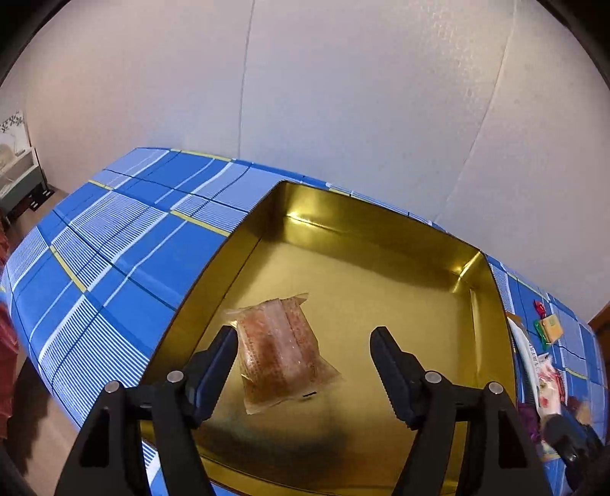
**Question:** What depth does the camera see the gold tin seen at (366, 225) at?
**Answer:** 27.9 centimeters.

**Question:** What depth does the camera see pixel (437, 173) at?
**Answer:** 31.9 centimeters.

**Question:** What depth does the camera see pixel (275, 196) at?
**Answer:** 26.2 centimeters.

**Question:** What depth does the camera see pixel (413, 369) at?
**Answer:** 7.6 centimeters.

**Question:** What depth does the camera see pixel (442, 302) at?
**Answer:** 24.1 centimeters.

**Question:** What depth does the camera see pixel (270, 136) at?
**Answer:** 37.6 centimeters.

